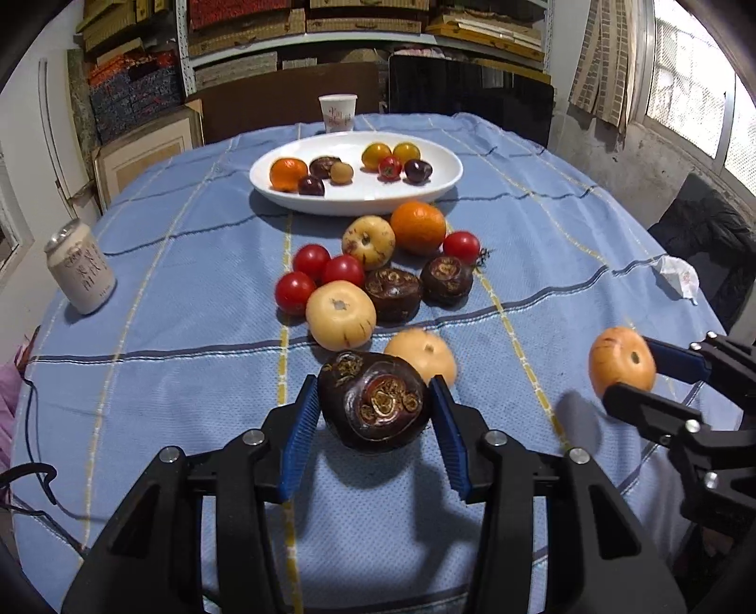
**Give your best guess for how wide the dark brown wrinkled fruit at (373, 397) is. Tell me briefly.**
About 4.2 centimeters, judging by the image.

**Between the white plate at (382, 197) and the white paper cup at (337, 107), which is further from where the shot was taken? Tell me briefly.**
The white paper cup sits farther back.

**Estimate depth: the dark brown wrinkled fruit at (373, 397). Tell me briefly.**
Close to 10.4 centimeters.

